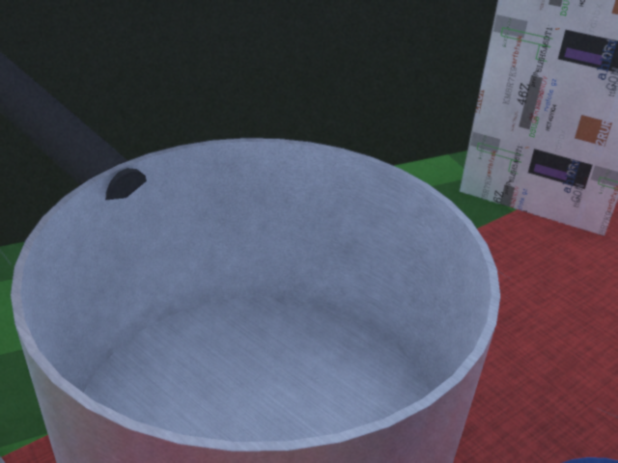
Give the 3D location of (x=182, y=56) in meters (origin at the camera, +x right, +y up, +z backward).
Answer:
(-0.128, 0.178, -0.754)

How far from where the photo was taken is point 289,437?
1.030 ft

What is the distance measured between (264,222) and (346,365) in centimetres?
7.8

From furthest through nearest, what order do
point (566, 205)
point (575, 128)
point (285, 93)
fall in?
1. point (285, 93)
2. point (566, 205)
3. point (575, 128)

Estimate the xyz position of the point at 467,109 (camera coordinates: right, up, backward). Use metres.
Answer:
(0.206, 0.158, -0.961)

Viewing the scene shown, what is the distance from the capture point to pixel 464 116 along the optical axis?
3.169 feet

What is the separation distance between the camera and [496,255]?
430mm

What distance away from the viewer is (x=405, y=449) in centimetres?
22.2

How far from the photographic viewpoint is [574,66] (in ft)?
1.331

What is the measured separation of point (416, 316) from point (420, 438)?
0.389 ft

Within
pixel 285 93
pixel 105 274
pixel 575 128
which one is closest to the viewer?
pixel 105 274

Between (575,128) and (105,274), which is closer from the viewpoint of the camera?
(105,274)

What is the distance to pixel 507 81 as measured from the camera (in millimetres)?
428

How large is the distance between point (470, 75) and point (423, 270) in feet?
2.166

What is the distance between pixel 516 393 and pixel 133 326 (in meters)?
0.183

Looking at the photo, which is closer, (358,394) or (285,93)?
(358,394)

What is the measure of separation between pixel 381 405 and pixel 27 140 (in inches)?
21.19

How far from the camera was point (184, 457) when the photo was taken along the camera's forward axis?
0.203 meters

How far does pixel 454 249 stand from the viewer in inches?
11.79

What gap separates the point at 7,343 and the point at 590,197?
33.2 centimetres

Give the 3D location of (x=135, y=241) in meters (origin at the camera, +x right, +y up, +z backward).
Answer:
(-0.078, -0.005, -0.333)

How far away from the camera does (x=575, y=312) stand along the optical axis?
39.3cm

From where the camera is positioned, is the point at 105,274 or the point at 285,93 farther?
the point at 285,93
